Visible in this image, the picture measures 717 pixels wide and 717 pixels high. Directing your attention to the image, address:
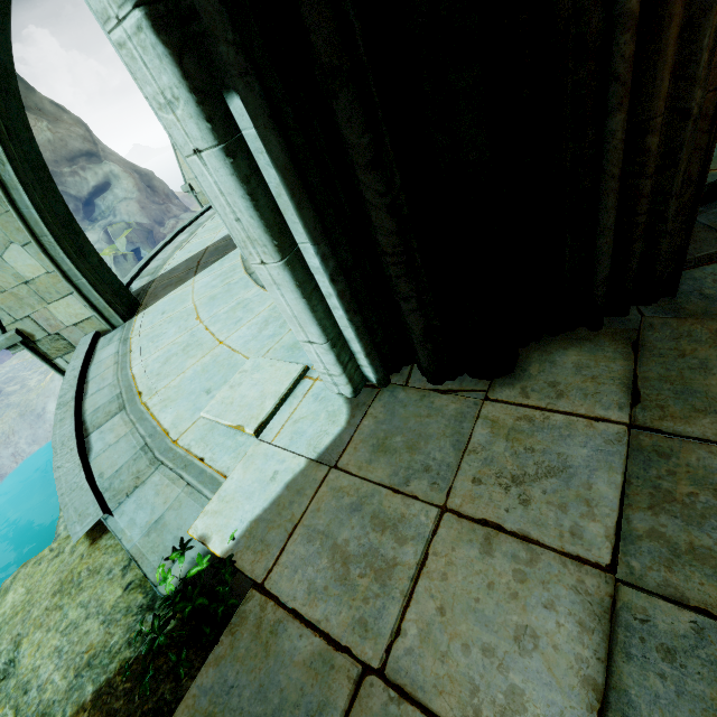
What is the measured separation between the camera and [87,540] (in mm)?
2881

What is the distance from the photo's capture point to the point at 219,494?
2.63 m

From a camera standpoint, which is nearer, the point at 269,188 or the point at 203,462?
the point at 269,188

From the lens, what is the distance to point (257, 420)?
3000mm

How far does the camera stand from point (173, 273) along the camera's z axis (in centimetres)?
707

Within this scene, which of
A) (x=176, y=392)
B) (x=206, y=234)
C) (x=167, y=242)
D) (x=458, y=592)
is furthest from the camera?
(x=167, y=242)

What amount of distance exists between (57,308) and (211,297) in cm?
251

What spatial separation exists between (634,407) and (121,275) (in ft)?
138

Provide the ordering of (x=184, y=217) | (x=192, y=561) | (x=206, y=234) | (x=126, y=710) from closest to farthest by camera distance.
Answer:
(x=126, y=710) < (x=192, y=561) < (x=206, y=234) < (x=184, y=217)

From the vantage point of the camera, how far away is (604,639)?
1432mm

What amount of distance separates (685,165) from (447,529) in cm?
234

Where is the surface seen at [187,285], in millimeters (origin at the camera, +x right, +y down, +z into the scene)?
(-2997, -1287, 6289)

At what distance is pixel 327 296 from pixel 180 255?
6.79 metres

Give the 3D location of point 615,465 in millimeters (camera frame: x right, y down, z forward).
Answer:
(1322, 550, 1843)

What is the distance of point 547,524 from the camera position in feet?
5.78

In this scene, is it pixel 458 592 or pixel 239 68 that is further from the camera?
pixel 458 592

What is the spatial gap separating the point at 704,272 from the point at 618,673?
103 inches

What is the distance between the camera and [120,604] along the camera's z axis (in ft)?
7.80

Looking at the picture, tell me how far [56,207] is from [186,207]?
154 feet

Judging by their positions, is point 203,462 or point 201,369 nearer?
point 203,462

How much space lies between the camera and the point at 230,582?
2.16 m

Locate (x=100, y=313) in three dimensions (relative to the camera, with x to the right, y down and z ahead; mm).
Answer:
(-4181, -735, 5805)

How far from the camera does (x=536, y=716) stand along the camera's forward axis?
1351 millimetres
